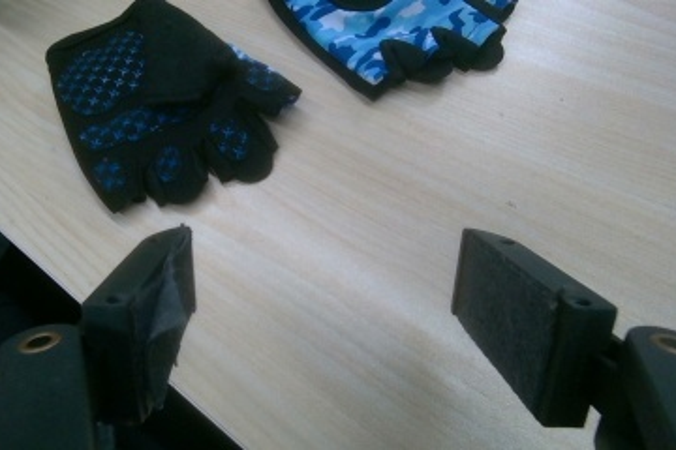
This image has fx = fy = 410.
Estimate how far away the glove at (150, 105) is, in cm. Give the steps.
Actual size ≈ 8.9 cm
Endpoints: (69, 133), (266, 67)
Apparent size = √((266 - 69)² + (133 - 67)²) = 208 px
Distance = focal length · actual size / apparent size = 410 · 8.9 / 208 = 17.5 cm
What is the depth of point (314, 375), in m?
0.124
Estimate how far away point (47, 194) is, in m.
0.171
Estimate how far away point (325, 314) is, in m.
0.133
